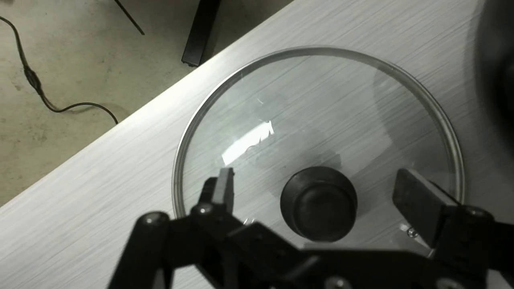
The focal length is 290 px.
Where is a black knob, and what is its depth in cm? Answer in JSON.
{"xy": [318, 198], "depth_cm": 21.1}
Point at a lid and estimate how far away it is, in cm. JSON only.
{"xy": [320, 119], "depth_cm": 25.6}
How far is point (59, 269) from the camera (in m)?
0.289
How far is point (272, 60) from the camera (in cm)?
24.8
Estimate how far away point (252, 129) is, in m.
0.260
